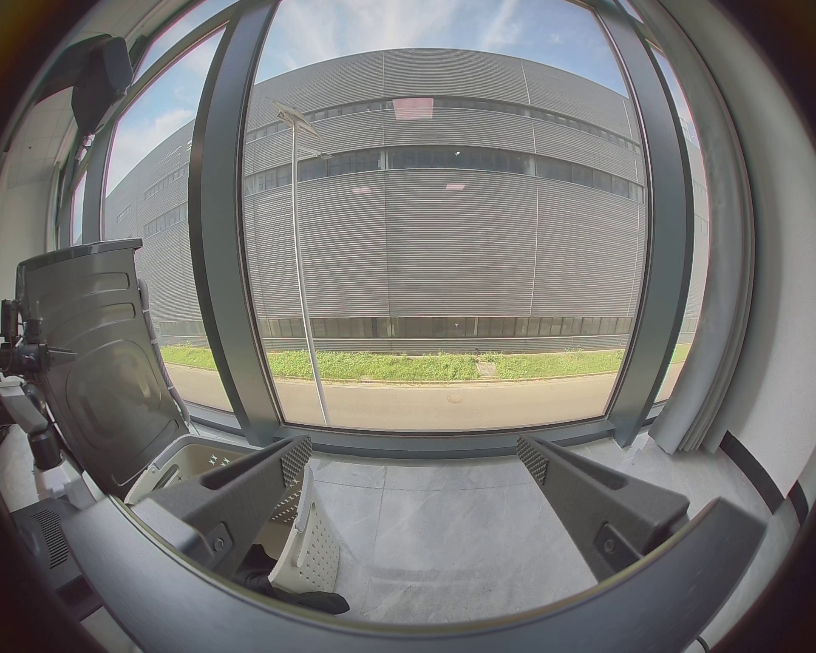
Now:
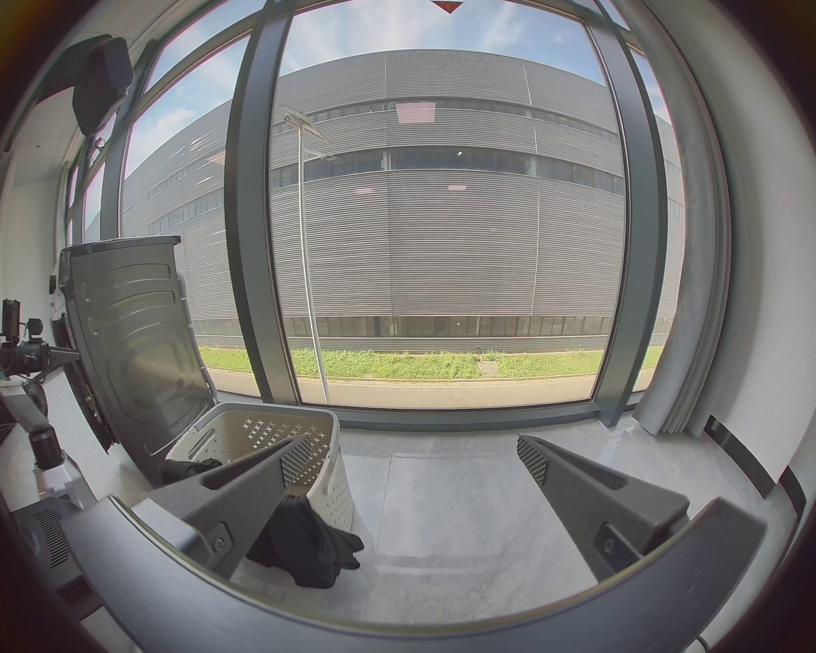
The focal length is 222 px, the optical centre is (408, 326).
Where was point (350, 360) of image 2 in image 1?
[347, 361]
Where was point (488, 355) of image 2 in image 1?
[486, 356]
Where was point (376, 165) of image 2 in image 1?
[374, 164]
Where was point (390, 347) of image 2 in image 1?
[388, 348]
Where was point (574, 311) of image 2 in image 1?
[573, 312]
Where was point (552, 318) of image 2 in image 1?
[550, 318]
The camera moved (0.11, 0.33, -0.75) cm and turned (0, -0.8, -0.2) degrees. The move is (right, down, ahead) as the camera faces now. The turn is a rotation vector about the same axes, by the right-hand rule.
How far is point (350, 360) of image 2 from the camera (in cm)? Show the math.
Same point in image 1: (347, 361)
Lens distortion: small
With the camera's turn undone = (347, 361) rotated by (0, 0.8, 0.2) degrees = (350, 361)
Disparity in y = 361 − 360 = 1 px, too small to triangulate
Estimated depth ≈ 60.4 cm
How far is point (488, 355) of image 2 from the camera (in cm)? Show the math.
Same point in image 1: (486, 356)
Lens distortion: small
With the camera's turn undone = (486, 356) rotated by (0, 0.8, 0.2) degrees = (489, 356)
Disparity in x = 489 − 488 = 1 px, too small to triangulate
Estimated depth ≈ 58.3 cm
